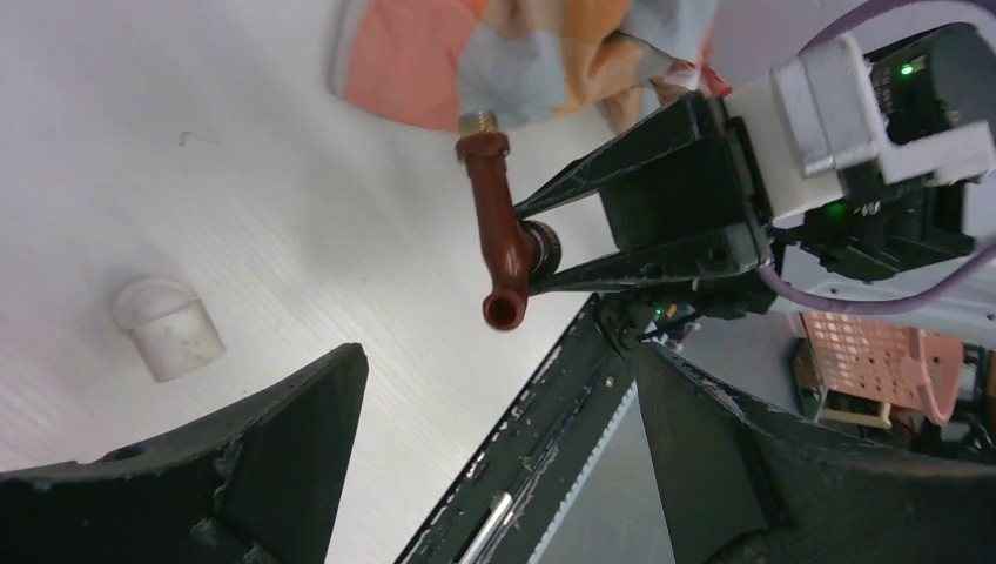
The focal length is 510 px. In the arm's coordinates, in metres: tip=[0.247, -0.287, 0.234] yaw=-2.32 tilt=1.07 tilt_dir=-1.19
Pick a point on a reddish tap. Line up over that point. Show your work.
Reddish tap: pixel (510, 252)
Going straight down, the gripper lands at: (285, 324)
Error right in the picture: about 0.061 m
Error up in the picture: about 0.037 m
Picture right, in the arm's axes = (cos(yaw), sin(yaw)) = (cos(-2.32), sin(-2.32)) = (-0.681, -0.732)
Picture up, in the arm's axes = (-sin(yaw), cos(yaw)) = (0.732, -0.681)
Move = error right * picture right + error up * picture up = 0.061 * (-0.681, -0.732) + 0.037 * (0.732, -0.681) = (-0.014, -0.070) m
New position = tip + move = (0.247, -0.287) + (-0.014, -0.070) = (0.233, -0.357) m
Distance to move = sqrt((-0.014)^2 + (-0.070)^2) = 0.071 m
Already lined up (within 0.02 m)? 0.071 >= 0.02, so no
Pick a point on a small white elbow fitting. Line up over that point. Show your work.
Small white elbow fitting: pixel (156, 310)
Going straight down, the gripper lands at: (285, 324)
Error right in the picture: about -0.074 m
Error up in the picture: about 0.010 m
Picture right, in the arm's axes = (cos(yaw), sin(yaw)) = (cos(-2.32), sin(-2.32)) = (-0.681, -0.732)
Picture up, in the arm's axes = (-sin(yaw), cos(yaw)) = (0.732, -0.681)
Move = error right * picture right + error up * picture up = -0.074 * (-0.681, -0.732) + 0.010 * (0.732, -0.681) = (0.058, 0.047) m
New position = tip + move = (0.247, -0.287) + (0.058, 0.047) = (0.305, -0.240) m
Distance to move = sqrt(0.058^2 + 0.047^2) = 0.075 m
Already lined up (within 0.02 m)? 0.075 >= 0.02, so no
